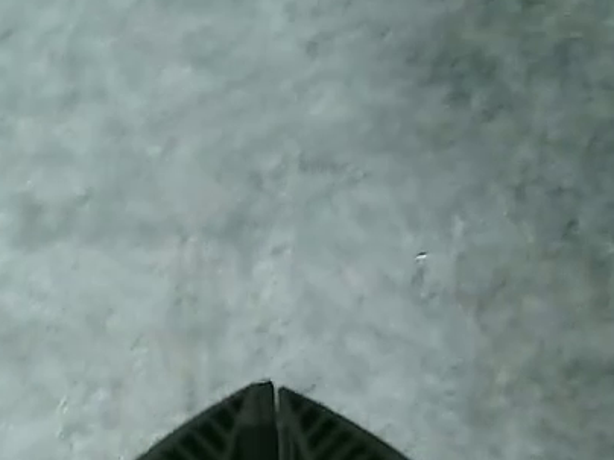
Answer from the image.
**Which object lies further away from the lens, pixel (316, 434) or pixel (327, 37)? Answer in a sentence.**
Pixel (327, 37) lies farther out.

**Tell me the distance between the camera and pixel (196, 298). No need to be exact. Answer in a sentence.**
Pixel (196, 298) sits about 242 millimetres away.

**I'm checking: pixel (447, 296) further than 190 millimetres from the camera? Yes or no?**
yes

